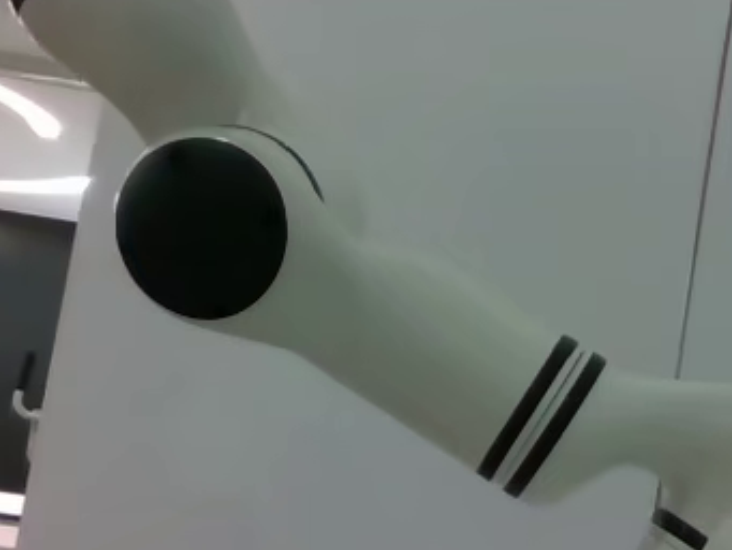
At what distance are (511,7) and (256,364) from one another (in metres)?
0.27

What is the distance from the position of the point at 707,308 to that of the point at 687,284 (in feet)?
0.06

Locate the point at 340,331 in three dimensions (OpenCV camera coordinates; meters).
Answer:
(-0.009, 0.020, 0.460)

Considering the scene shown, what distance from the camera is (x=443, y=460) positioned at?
30.13 inches

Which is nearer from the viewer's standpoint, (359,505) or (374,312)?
(374,312)

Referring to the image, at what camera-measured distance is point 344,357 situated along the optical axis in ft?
1.52

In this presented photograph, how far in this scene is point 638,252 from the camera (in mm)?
770

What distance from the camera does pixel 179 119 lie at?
0.50 metres

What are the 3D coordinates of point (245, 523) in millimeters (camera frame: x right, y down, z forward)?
(-70, 146, 771)

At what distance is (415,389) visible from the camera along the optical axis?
0.46 m

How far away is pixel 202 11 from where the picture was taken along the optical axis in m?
0.49

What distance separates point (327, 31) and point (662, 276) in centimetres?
25.2

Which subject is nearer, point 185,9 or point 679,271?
point 185,9

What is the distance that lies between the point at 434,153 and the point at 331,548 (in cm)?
24.4

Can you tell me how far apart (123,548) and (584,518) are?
0.885 ft

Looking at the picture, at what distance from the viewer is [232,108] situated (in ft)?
1.64

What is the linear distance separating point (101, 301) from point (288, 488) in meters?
0.16

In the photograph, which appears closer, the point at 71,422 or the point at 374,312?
the point at 374,312

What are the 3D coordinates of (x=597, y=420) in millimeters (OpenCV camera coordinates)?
(84, 52, 463)

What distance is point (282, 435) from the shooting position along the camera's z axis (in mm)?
775

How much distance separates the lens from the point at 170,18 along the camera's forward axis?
0.49 meters
